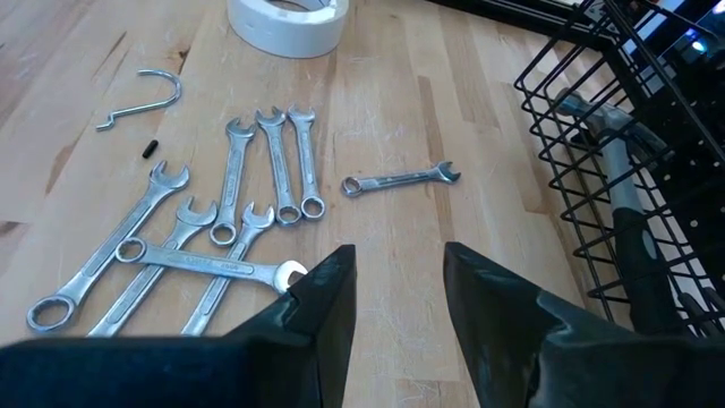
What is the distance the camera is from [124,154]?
0.249 meters

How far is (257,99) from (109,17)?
0.149 m

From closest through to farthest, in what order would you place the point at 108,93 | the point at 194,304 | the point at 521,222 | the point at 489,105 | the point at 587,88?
the point at 194,304, the point at 108,93, the point at 521,222, the point at 489,105, the point at 587,88

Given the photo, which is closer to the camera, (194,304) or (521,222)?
(194,304)

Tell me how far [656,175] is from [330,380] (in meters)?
0.424

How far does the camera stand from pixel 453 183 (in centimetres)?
31.7

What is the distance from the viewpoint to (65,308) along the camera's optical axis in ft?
0.628

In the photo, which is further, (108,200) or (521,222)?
(521,222)

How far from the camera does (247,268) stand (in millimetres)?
223

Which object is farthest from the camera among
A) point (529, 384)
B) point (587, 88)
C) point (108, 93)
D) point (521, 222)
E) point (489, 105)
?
point (587, 88)

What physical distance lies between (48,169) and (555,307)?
288 millimetres

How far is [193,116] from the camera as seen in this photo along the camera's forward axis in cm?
28.2

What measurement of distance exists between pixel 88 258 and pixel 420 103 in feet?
0.971

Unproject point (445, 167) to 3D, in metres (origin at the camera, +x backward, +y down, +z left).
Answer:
(-0.319, -0.029, -0.074)

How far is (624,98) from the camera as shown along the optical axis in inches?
18.63

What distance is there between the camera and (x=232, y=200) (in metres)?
0.249

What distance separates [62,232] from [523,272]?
0.313m

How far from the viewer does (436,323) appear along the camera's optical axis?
24.4cm

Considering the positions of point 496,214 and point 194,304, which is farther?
point 496,214

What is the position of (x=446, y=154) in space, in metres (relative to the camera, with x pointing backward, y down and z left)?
(-0.335, -0.042, -0.079)

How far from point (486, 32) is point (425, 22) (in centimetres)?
9.1

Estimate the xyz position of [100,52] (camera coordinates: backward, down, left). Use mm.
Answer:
(-291, -119, 209)

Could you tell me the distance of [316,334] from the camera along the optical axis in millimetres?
61
